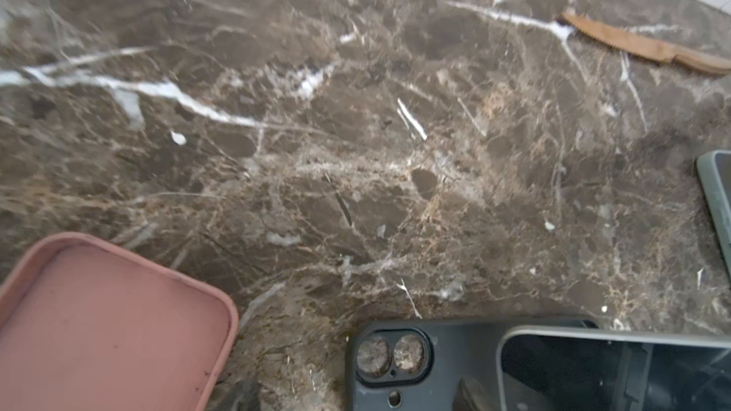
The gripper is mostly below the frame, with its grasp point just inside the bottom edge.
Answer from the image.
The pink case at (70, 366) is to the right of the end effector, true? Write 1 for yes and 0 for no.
0
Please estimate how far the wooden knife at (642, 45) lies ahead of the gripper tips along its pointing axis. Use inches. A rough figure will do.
Something like 9 in.
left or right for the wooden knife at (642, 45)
That's right.
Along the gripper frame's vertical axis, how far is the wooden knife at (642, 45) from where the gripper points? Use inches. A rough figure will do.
It's 3 in up.
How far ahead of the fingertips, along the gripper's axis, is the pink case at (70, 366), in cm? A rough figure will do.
Around 2 cm forward.
